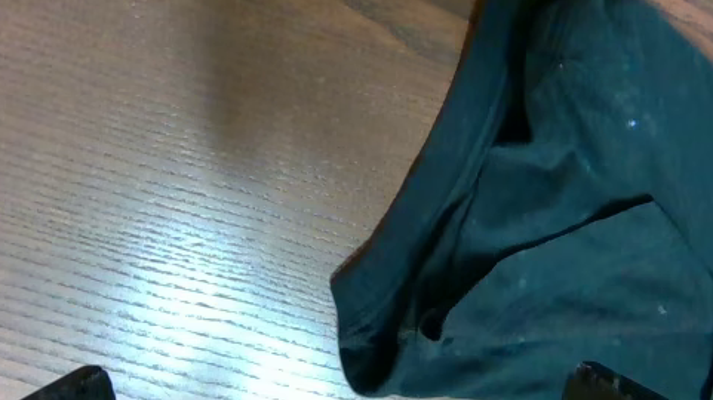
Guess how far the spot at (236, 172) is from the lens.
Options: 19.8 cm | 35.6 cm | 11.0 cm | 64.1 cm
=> 19.8 cm
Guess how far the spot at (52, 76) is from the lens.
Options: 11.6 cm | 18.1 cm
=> 18.1 cm
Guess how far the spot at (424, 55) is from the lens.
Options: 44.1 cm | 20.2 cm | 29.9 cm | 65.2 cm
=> 20.2 cm
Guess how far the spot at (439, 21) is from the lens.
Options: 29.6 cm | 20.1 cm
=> 20.1 cm
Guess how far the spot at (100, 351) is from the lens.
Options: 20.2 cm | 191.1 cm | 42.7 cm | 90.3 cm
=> 20.2 cm
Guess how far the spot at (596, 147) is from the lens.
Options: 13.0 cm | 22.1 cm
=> 22.1 cm
